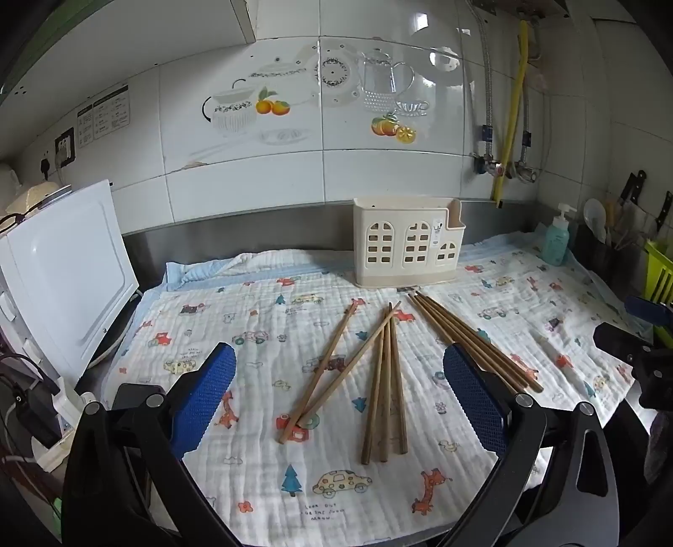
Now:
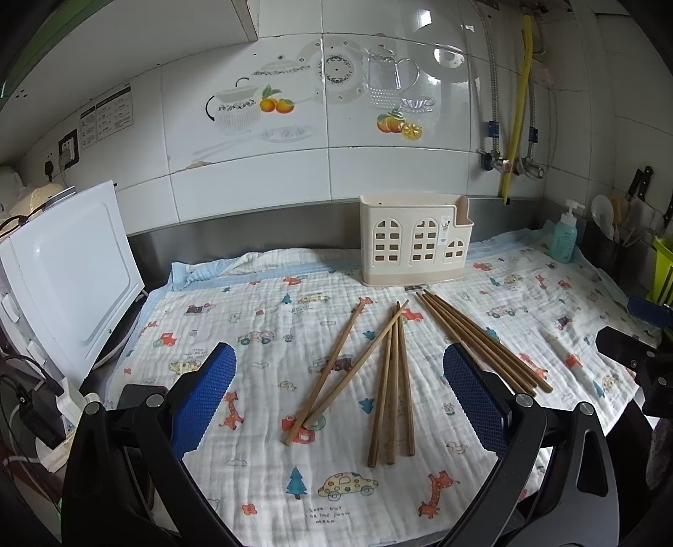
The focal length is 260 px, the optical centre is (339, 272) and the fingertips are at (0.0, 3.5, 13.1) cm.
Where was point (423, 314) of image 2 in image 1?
[415, 315]
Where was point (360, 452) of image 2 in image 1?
[354, 450]
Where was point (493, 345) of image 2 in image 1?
[484, 346]
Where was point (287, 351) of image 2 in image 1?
[281, 351]
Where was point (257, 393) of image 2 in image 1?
[251, 392]
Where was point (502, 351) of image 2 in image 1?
[493, 352]
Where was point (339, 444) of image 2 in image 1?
[333, 442]
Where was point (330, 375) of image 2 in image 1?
[323, 374]
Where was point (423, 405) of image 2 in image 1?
[415, 404]
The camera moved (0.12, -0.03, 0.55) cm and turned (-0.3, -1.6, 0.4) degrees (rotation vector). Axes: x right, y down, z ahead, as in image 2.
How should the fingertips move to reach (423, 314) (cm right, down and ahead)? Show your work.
Match in image 1: (415, 315)
Lens distortion: small
Corrected for the turn = (415, 315) rotated by (0.3, 1.6, -0.4) degrees = (423, 313)
Parallax in y = 313 − 314 = -1 px, too small to triangulate
Estimated depth ≈ 36.7 cm
Right of the camera ≈ 12.4 cm
Down from the camera ≈ 6.3 cm
From the fingertips = (right, down, depth) − fingertips = (12.4, 6.3, 36.7) − (0.0, 3.5, 13.1) = (12.4, 2.8, 23.6) cm
Between the fingers? no
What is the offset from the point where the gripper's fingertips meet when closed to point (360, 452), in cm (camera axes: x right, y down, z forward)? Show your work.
Match in image 1: (354, 450)
Lens distortion: too large to triangulate
Estimated depth ≈ 19.9 cm
Right of the camera ≈ 1.9 cm
Down from the camera ≈ 16.8 cm
From the fingertips = (right, down, depth) − fingertips = (1.9, 16.8, 19.9) − (0.0, 3.5, 13.1) = (1.9, 13.3, 6.8) cm
Between the fingers? no
